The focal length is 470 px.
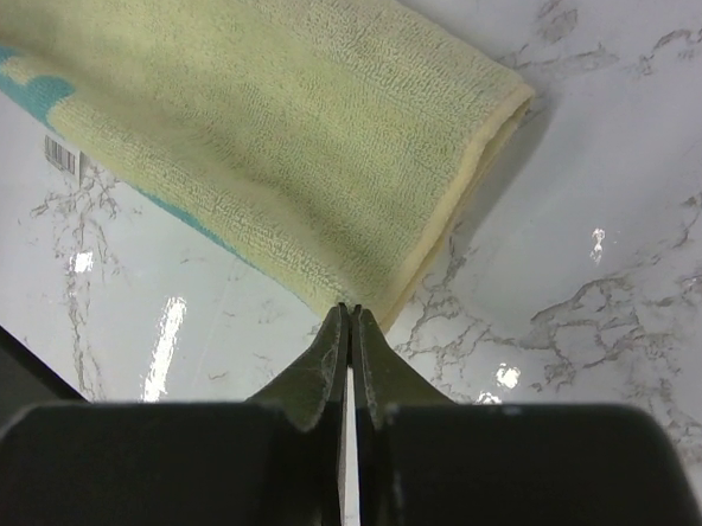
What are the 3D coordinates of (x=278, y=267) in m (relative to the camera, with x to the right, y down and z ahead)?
(-0.027, 0.001, 0.172)

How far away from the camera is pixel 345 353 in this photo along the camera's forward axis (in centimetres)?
10.7

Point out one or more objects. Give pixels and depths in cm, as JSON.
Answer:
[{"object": "towel", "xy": [265, 123], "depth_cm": 19.2}]

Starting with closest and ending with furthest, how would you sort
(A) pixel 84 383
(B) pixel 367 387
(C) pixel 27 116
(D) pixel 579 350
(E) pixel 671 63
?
(B) pixel 367 387 → (E) pixel 671 63 → (D) pixel 579 350 → (C) pixel 27 116 → (A) pixel 84 383

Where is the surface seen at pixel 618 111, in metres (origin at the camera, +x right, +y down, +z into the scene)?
(0.085, -0.048, 0.144)

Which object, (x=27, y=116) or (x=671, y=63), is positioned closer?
(x=671, y=63)

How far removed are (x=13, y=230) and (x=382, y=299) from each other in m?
0.249

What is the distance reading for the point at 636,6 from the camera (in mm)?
137

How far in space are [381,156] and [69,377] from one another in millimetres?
248

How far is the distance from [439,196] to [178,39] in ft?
0.442

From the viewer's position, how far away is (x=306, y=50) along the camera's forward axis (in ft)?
0.574

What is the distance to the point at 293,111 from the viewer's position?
0.186 m

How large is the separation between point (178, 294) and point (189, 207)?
0.072 m

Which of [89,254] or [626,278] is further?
[89,254]

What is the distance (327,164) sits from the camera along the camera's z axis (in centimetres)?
18.4

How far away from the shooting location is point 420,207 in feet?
0.555

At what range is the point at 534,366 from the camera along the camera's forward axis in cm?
17.2

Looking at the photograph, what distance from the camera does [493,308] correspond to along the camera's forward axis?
0.569ft
